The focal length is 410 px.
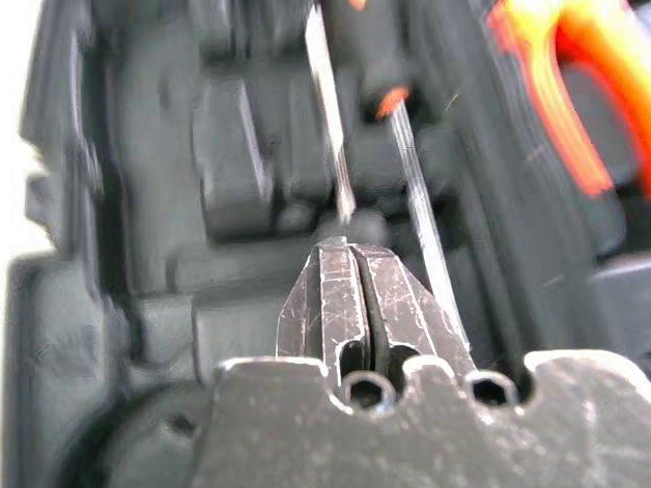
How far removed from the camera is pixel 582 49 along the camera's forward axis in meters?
0.138

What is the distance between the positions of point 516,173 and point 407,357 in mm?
77

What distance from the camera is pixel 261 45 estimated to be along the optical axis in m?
0.149

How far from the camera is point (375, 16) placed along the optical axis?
137 mm

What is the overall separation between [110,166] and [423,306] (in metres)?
0.112

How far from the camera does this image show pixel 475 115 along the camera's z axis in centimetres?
12.3

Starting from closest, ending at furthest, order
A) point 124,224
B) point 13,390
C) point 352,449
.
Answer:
point 352,449 < point 13,390 < point 124,224

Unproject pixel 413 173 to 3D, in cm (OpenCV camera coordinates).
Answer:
(2.6, -2.1, 12.3)

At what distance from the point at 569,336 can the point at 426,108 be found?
0.258 ft

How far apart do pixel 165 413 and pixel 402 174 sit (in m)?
0.093

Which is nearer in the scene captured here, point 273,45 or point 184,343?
point 184,343

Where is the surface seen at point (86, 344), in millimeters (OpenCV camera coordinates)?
(-62, 26, 105)

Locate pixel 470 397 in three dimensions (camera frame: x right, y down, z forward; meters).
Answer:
(0.017, 0.018, 0.048)

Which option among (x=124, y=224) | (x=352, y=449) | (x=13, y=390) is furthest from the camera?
(x=124, y=224)

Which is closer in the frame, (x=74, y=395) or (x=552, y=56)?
(x=74, y=395)

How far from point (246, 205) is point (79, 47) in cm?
8.6

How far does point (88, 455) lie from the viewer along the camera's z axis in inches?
3.94

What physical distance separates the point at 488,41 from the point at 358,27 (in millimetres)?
43

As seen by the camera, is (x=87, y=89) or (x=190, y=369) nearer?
(x=190, y=369)

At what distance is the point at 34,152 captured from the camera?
123mm

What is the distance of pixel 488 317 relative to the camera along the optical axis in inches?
4.52

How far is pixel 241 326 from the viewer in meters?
0.107

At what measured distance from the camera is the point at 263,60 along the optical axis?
0.148m
